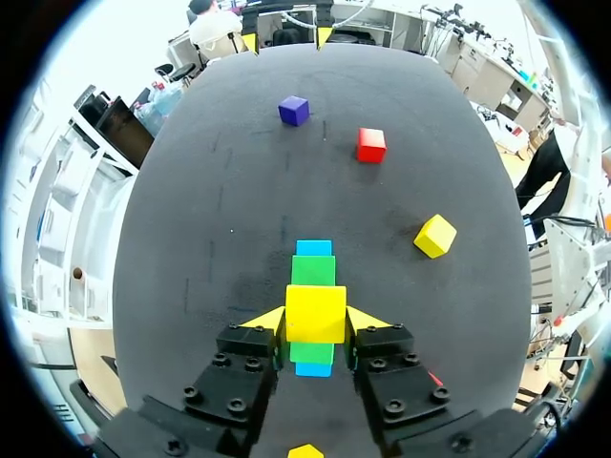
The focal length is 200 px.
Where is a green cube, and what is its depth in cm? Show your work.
Position in the image: (315, 271)
Edge pixels: (292, 270), (334, 270)
Size in pixels = 334 - 292 = 42 px
Physical size ≈ 2.9 cm
Depth = focal length · physical size / size in pixels = 200 · 2.9 / 42 = 13.8 cm
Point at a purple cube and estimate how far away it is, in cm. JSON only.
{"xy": [293, 109], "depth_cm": 22.9}
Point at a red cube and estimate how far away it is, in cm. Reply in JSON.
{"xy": [372, 143], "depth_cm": 20.7}
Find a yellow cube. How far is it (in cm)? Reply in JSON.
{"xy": [435, 236], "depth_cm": 17.1}
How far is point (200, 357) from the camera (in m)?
0.170
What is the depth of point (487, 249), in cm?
19.2
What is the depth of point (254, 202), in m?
0.223
